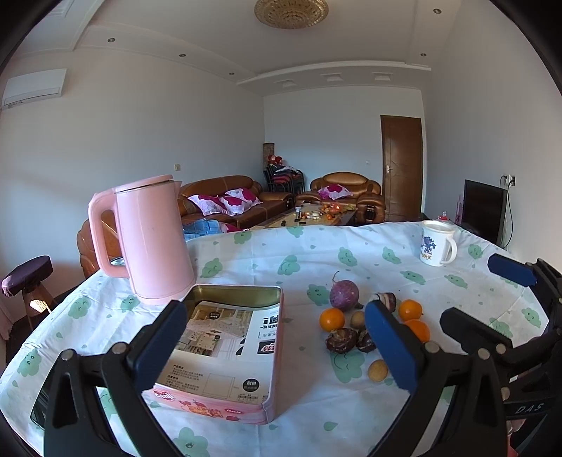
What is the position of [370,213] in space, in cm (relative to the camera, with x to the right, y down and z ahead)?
(151.1, -42.0, 314.6)

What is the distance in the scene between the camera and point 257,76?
323.6 cm

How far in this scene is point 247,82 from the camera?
3.378 metres

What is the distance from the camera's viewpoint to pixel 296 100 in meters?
4.013

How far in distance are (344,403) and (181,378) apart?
19.0 centimetres

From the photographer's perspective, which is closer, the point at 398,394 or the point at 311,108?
the point at 398,394

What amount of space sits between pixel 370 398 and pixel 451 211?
3471 millimetres

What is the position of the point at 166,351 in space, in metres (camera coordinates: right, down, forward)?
(-0.049, 0.050, 0.079)

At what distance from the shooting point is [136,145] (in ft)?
6.674

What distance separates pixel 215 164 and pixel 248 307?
3435 millimetres

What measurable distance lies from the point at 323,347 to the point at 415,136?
4.664m

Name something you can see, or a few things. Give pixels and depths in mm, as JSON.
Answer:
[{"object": "open pink tin", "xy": [278, 355], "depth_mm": 211}, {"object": "pink kettle", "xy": [151, 243], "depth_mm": 335}, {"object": "purple fruit", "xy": [343, 294], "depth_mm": 304}]

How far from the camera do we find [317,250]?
0.514 metres

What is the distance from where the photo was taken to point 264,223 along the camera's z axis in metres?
2.662

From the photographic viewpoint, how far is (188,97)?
8.405 feet

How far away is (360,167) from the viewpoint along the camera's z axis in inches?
155.43

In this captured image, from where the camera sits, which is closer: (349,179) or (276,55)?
(276,55)
